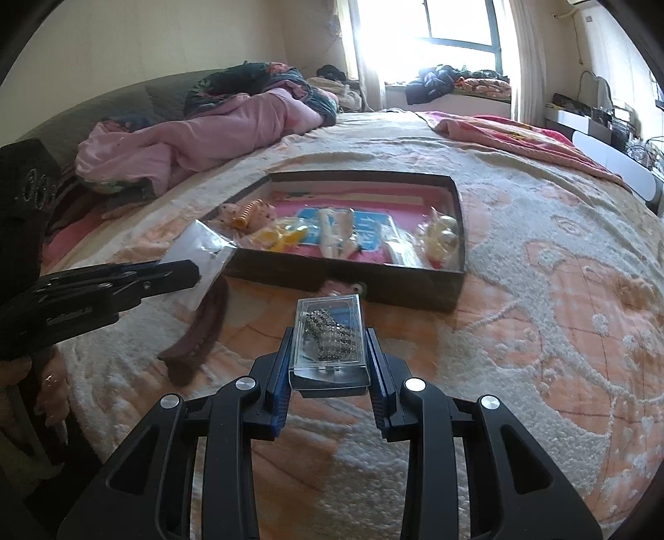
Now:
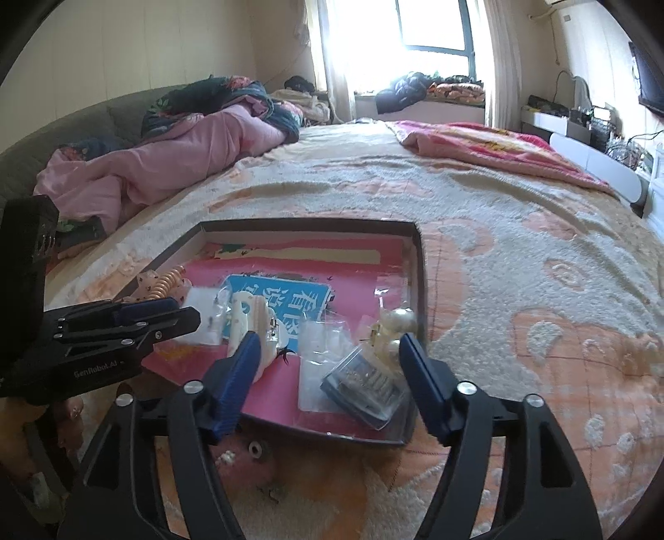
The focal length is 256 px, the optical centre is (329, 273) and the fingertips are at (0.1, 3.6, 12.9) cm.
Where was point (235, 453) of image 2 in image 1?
[339, 292]
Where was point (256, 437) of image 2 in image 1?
[356, 281]
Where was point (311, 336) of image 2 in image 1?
[387, 232]
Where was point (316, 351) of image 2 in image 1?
[395, 238]
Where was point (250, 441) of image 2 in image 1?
[352, 284]
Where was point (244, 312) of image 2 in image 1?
[330, 222]
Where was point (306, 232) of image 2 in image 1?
[363, 182]
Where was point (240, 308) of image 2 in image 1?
[326, 219]
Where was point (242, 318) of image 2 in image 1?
[328, 226]
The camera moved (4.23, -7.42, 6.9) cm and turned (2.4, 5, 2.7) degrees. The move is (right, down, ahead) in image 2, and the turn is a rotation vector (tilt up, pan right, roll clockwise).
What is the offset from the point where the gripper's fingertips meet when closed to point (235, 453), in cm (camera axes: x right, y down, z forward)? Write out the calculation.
Match in image 1: (339, 292)
Lens distortion: too large to triangulate
Depth by eye ~ 10.2 cm
Right of the camera ~ -4.9 cm
Down from the camera ~ 9.4 cm
From the fingertips = (right, down, depth) - fingertips = (-4.9, 9.4, 10.2) - (0.1, 3.6, 12.9) = (-5.0, 5.8, -2.7) cm
Between the fingers? no
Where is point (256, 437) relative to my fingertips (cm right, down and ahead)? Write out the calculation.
Match in image 1: (356, 281)
Lens distortion: too large to triangulate
Depth by eye ~ 11.5 cm
Right of the camera ~ -4.0 cm
Down from the camera ~ 9.0 cm
From the fingertips = (right, down, depth) - fingertips = (-4.0, 9.0, 11.5) - (0.1, 3.6, 12.9) = (-4.1, 5.4, -1.4) cm
Between the fingers? no
